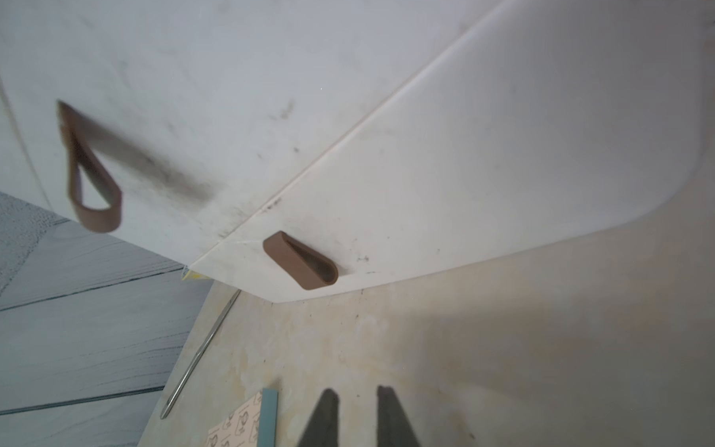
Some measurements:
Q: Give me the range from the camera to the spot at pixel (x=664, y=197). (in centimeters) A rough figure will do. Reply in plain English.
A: It's roughly 7 centimetres from the lens.
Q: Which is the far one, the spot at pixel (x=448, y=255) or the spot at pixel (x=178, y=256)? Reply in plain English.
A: That's the spot at pixel (x=178, y=256).
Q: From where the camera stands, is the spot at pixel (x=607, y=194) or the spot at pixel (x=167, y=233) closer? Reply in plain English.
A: The spot at pixel (x=607, y=194) is nearer the lens.
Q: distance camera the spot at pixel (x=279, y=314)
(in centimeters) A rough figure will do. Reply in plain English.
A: The camera is 23 centimetres from the spot at pixel (x=279, y=314).
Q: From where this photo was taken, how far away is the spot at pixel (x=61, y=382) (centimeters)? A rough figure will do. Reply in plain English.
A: It's roughly 38 centimetres from the lens.
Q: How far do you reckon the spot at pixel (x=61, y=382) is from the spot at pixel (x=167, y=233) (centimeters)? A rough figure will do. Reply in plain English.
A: About 45 centimetres, straight-line.
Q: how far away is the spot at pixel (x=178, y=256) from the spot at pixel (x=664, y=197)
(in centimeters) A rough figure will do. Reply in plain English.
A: It comes to 23 centimetres.
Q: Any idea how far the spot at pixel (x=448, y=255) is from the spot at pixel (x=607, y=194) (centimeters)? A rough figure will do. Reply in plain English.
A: I'd say 5 centimetres.
